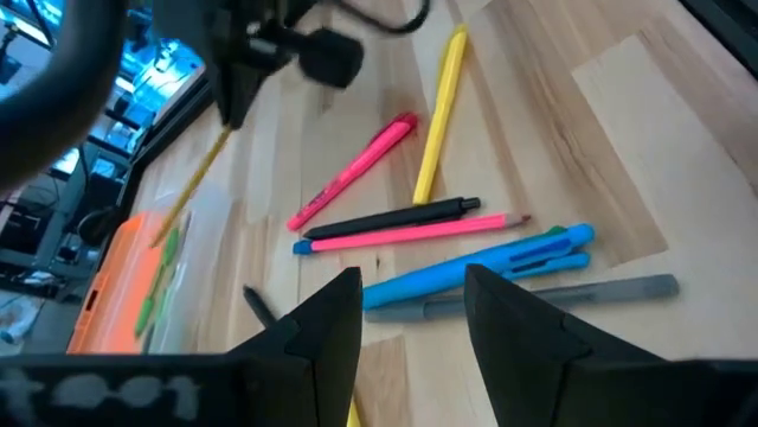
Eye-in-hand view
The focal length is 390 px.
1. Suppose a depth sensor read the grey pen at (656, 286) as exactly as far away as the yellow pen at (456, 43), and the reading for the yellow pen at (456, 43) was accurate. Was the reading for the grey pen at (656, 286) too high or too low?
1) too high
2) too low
1)
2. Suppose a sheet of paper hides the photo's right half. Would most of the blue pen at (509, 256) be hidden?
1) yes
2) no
1)
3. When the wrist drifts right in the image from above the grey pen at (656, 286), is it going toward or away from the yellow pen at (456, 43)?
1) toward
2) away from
2)
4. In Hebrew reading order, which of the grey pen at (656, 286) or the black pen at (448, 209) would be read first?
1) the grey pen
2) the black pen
1)
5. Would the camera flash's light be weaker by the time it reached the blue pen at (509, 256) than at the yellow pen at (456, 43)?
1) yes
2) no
2)
